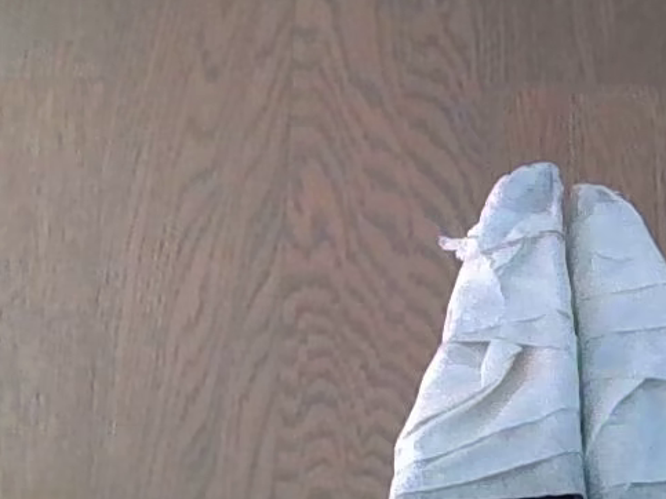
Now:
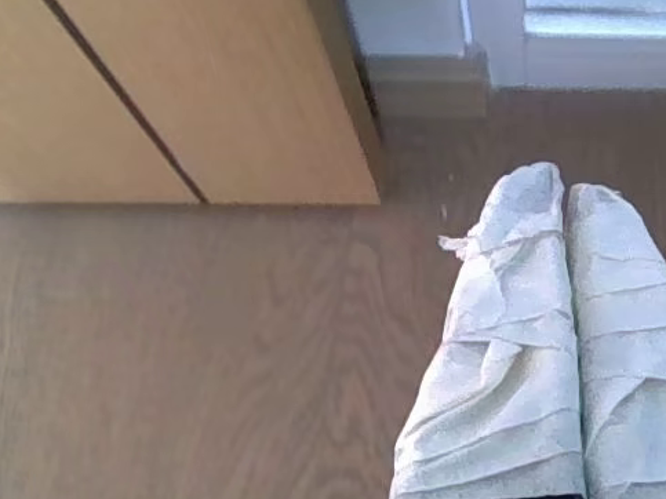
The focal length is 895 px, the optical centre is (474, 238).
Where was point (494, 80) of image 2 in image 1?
out of view
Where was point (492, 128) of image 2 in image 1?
out of view
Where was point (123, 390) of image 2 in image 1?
[43, 189]
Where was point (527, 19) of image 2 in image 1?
out of view
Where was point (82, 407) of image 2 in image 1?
out of view
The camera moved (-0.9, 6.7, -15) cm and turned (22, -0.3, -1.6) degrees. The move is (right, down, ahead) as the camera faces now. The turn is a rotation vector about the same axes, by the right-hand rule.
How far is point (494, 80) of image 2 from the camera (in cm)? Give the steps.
Same point in image 1: out of view, so can't triangulate
Estimated depth ≈ 84.8 cm
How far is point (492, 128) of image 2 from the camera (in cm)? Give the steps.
Same point in image 1: out of view, so can't triangulate
Estimated depth ≈ 84.1 cm
